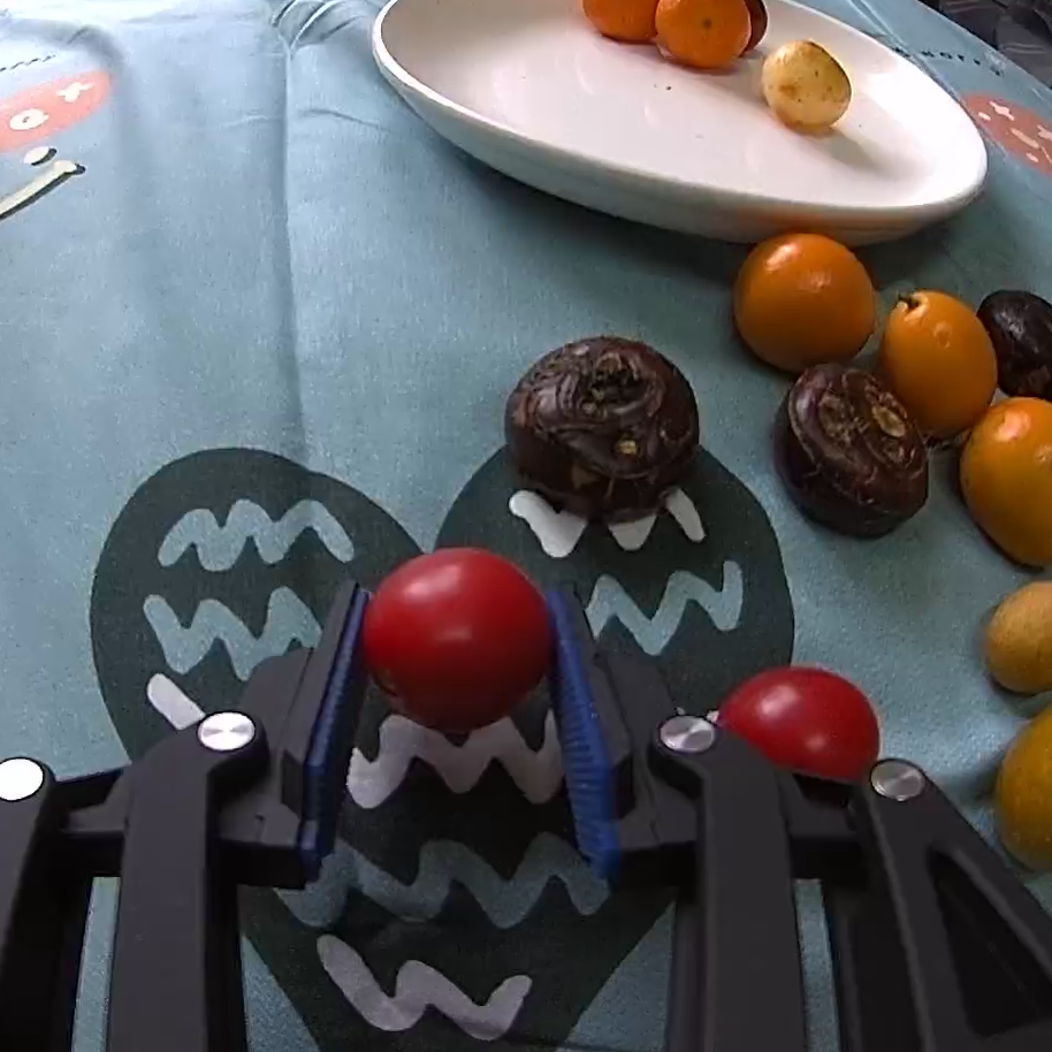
Which direction, right or left in the image, do you nudge the red tomato at (456, 626) to move it farther from the orange at (801, 289)?
left
Reading the image from its top edge downward, does the red tomato at (456, 626) come after the orange at (801, 289)?
yes
Which way, left or right, should the view swing so the shot moves off the orange at (801, 289) and onto the red tomato at (456, 626)?
left
Going from the top of the image toward the bottom, which do you get to later: the red tomato at (456, 626) or the orange at (801, 289)?
the red tomato
